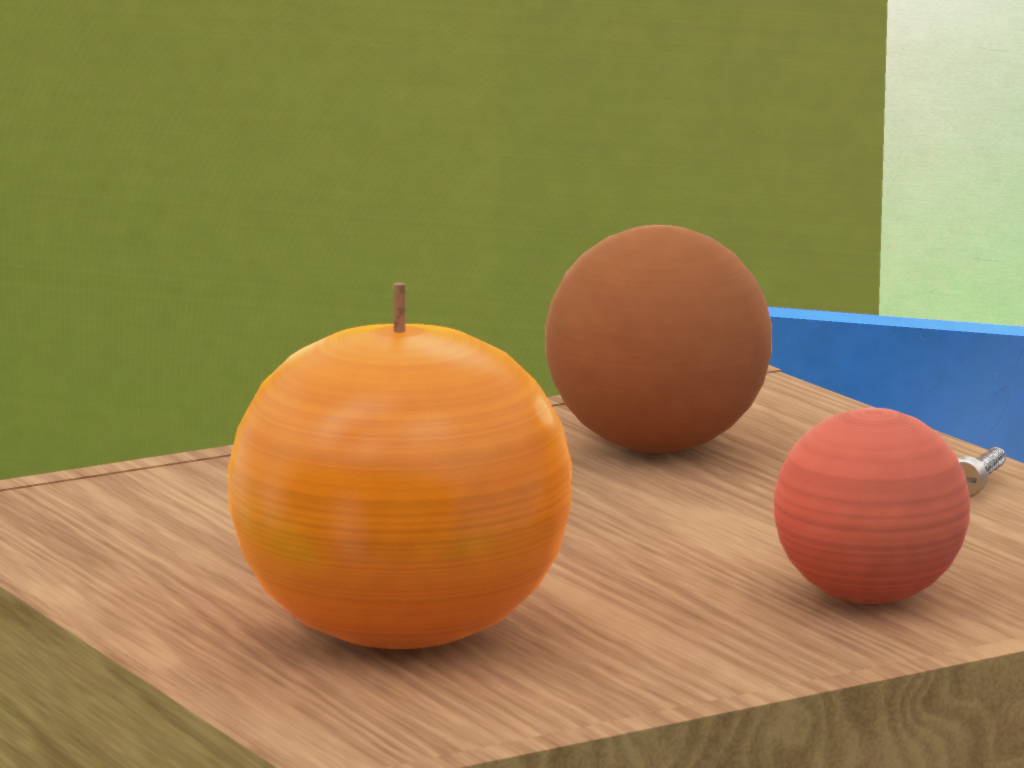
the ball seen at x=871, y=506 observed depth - 2.6 ft
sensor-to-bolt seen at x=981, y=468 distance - 3.0 ft
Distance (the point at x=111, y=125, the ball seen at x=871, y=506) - 13.7 ft
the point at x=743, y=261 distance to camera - 15.4 ft
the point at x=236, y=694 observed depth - 2.5 ft
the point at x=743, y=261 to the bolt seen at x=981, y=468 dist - 12.5 ft
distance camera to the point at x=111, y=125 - 16.2 ft
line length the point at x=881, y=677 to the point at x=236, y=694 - 0.4 ft
